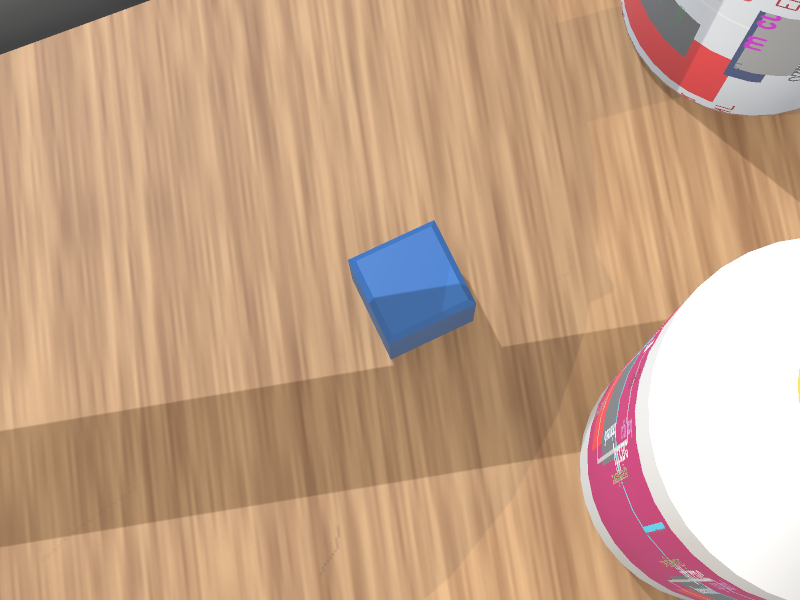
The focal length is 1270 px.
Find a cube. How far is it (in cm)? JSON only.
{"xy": [412, 289], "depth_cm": 29.7}
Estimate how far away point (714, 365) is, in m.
0.21
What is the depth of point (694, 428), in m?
0.21
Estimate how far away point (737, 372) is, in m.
0.20
